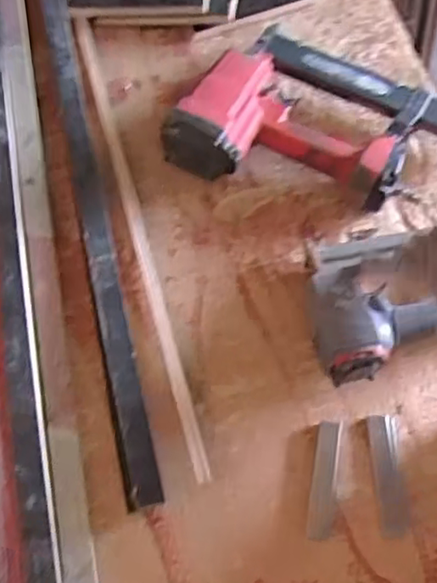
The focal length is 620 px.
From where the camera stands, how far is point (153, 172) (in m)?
0.764

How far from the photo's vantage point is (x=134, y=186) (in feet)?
2.429

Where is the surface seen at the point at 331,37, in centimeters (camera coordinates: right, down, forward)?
(15.3, -34.4, 87.3)

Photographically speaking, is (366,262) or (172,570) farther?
(366,262)

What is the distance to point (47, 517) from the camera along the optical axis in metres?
0.557

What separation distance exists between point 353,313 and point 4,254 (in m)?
0.375

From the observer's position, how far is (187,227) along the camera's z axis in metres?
0.722

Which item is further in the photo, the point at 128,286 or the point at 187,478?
the point at 128,286

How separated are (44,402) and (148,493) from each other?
14.3 cm

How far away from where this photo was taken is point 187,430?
612mm

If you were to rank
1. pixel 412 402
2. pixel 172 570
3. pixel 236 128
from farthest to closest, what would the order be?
pixel 236 128 > pixel 412 402 > pixel 172 570

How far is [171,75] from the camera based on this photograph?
34.37 inches

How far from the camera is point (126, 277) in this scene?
2.266ft

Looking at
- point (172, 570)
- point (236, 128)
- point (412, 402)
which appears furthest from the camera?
point (236, 128)

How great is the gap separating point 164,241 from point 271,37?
0.986 ft

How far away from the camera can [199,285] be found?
68.8 centimetres

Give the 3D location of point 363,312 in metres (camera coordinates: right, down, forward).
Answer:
(0.144, 0.021, 0.620)

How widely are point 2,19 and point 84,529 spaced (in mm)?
650

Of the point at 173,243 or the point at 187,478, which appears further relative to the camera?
the point at 173,243

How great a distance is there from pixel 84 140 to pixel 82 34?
0.178 meters

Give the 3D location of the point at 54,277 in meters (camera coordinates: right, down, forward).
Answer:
(-0.183, -0.015, 0.687)

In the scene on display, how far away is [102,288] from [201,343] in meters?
0.120

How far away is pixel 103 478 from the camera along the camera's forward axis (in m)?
0.590
